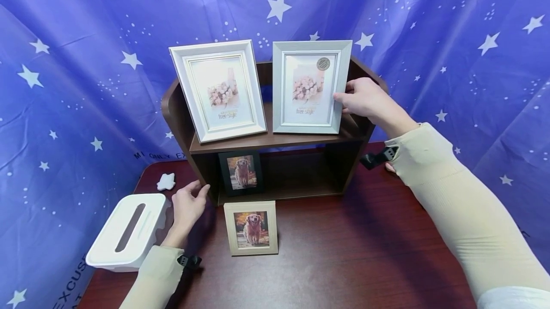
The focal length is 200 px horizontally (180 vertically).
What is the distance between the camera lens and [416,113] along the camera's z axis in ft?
2.225

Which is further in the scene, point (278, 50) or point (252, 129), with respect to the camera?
point (252, 129)

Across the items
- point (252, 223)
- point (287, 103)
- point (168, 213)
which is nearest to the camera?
point (287, 103)

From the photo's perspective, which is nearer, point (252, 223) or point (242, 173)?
point (252, 223)

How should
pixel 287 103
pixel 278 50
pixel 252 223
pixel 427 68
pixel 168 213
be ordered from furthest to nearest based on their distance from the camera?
pixel 427 68 > pixel 168 213 > pixel 252 223 > pixel 287 103 > pixel 278 50

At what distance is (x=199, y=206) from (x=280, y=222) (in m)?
0.232

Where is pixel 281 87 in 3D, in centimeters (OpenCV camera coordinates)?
(1.9, -15.2, 40.7)

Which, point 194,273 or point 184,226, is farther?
point 194,273

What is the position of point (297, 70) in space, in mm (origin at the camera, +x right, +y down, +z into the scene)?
(50, -184, 396)

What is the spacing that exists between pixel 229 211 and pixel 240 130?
209 millimetres

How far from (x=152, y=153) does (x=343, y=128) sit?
0.662m

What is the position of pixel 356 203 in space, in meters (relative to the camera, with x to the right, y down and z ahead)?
(0.250, 0.161, 0.592)

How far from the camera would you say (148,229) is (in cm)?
47.7

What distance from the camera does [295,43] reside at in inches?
14.62

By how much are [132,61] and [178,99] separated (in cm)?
26.6

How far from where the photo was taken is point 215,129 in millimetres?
430

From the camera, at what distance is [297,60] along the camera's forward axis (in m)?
0.386

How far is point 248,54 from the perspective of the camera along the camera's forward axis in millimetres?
386

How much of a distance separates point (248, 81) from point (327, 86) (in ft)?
0.525

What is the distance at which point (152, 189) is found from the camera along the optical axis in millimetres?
653

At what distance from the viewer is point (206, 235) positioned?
544 millimetres

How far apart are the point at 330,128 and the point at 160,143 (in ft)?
1.843

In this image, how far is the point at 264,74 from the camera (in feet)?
1.612
